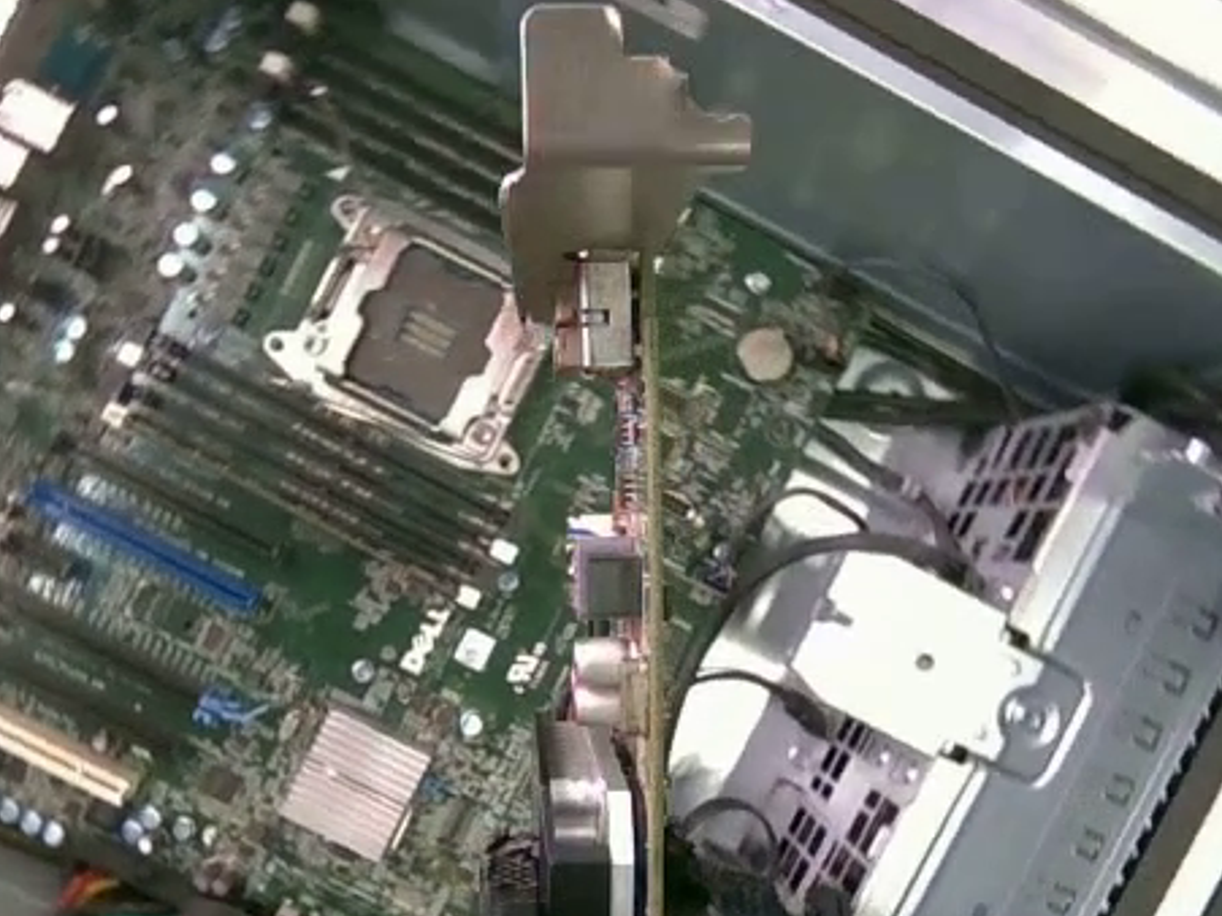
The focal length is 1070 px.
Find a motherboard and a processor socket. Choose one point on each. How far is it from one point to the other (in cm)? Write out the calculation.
Motherboard: pixel (215, 602), depth ≈ 39.2 cm
Processor socket: pixel (410, 345), depth ≈ 38.8 cm
Difference across the image ≈ 11.8 cm
Depth difference = 39.2 − 38.8 = 0.4 cm
Straight-line distance = √(difference across the image² + depth difference²) = √(11.8² + 0.4²) = 11.8 cm
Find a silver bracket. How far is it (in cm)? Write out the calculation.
Location: (909, 651)
Opposite edges: (826, 611), (1065, 738)
Span in pixels = √((1065 − 826)² + (738 − 611)²) = 271 px
Physical span ≈ 8.3 cm
Depth = focal length × physical span / span in pixels = 1070 × 8.3 / 271 = 32.8 cm
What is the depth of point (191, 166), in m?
0.386
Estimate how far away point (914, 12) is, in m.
0.243
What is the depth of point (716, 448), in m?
0.396
